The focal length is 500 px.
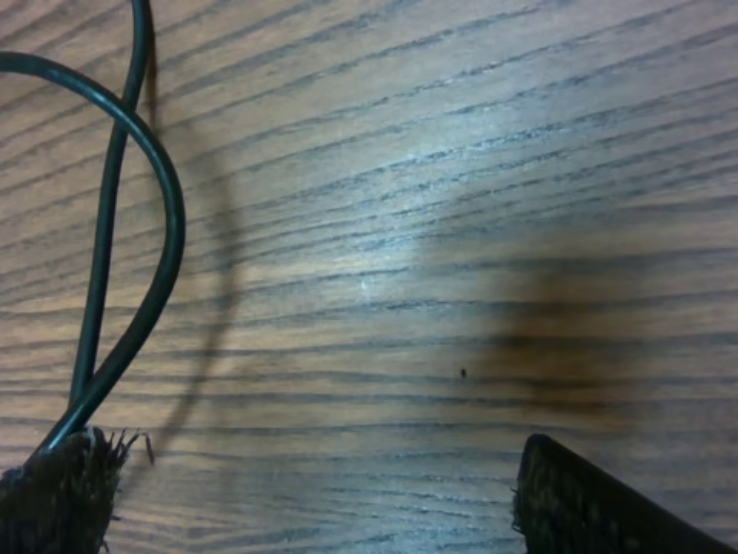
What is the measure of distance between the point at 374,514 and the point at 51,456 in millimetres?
83

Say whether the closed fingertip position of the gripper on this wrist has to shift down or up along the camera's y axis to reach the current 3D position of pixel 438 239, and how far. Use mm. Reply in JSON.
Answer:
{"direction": "up", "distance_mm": 43}

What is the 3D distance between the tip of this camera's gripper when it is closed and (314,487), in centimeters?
4.4

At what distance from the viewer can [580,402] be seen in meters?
0.117

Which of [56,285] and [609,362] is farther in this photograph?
[56,285]

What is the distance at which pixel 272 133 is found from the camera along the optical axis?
0.419 feet

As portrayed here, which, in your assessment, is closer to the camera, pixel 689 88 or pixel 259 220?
pixel 689 88

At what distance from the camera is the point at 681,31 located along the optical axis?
10.8 cm

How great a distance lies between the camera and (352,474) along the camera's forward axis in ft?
0.426

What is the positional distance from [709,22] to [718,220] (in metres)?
0.040

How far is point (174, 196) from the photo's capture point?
115 millimetres

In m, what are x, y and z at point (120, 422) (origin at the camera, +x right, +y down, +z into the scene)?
(-0.075, 0.044, 0.144)

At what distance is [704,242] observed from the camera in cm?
11.0

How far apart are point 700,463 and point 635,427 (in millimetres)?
14

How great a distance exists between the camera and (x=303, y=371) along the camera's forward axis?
0.429ft

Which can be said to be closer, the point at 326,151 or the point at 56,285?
the point at 326,151

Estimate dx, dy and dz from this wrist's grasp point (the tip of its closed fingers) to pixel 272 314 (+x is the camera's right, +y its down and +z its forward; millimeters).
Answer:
(-17, -24, 37)

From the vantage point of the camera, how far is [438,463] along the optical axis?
0.410 ft

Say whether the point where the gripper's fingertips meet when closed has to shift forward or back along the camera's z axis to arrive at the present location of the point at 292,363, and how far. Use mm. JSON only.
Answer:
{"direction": "forward", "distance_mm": 37}

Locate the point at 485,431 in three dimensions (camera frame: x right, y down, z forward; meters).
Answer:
(0.027, 0.037, 0.122)

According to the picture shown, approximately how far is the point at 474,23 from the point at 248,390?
10.7cm

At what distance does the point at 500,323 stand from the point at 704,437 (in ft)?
0.157

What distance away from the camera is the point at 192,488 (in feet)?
0.461

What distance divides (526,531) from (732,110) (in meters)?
0.094

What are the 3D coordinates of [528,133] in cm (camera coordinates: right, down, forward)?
(3.5, -3.2, 11.5)
